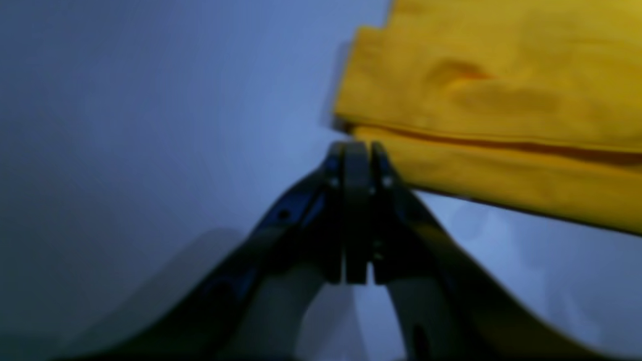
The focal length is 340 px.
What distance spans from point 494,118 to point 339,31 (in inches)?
5.06

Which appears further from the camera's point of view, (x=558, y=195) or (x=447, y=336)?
(x=558, y=195)

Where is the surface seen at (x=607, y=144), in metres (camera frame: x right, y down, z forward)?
(0.201, -0.026, 0.215)

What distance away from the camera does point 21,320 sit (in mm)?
184

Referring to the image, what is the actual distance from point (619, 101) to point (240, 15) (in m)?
0.29

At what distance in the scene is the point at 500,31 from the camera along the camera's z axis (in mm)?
249

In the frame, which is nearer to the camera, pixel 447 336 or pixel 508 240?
pixel 447 336

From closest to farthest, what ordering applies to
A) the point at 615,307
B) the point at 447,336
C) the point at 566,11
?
the point at 447,336 → the point at 615,307 → the point at 566,11

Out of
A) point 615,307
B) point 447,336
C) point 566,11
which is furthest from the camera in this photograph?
point 566,11

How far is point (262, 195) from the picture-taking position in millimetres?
208

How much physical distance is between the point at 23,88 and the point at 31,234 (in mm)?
94

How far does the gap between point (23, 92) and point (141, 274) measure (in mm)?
139

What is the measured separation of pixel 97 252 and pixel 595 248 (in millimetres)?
304

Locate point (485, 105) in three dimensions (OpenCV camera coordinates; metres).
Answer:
(0.116, -0.053, 0.226)

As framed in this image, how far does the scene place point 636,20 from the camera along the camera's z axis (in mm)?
274

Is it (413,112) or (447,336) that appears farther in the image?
(413,112)

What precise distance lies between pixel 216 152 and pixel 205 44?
8.1 centimetres

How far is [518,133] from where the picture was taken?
0.720ft

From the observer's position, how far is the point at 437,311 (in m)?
0.07

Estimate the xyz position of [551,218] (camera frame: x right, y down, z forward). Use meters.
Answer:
(0.156, 0.026, 0.212)

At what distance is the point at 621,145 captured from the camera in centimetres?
21.5

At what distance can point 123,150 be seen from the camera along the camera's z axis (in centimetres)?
21.3

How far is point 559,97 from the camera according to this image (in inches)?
8.91
